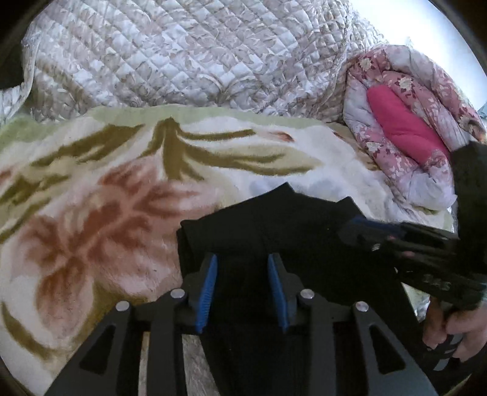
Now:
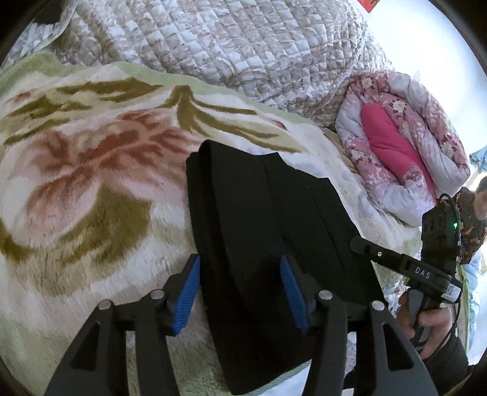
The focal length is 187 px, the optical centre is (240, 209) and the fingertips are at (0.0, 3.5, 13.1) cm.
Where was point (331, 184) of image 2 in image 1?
[353, 204]
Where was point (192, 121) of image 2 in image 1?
[183, 163]
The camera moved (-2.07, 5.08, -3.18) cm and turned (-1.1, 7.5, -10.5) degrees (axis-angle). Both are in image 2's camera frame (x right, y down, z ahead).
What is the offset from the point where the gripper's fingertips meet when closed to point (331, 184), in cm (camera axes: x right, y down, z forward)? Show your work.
Match in image 1: (353, 204)
Lens distortion: too large to triangulate
Depth: about 25.6 cm
Right of the camera: about 13.6 cm
Down from the camera: about -3.7 cm
From the fingertips = (right, down, depth) - fingertips = (13.6, -3.7, 25.6) - (0.0, 3.5, 13.1) = (13.6, -7.2, 12.5) cm
Would closing now pinch that exact spot? no
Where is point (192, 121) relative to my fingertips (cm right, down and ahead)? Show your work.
Match in image 1: (183, 163)
Lens distortion: too large to triangulate
Depth: about 24.5 cm
Right of the camera: about -7.0 cm
Down from the camera: about -12.7 cm
From the fingertips = (right, down, depth) - fingertips = (-7.0, -12.7, 24.5) - (0.0, 3.5, 13.1) = (-7.0, -16.2, 11.4) cm
Would closing now pinch that exact spot? no
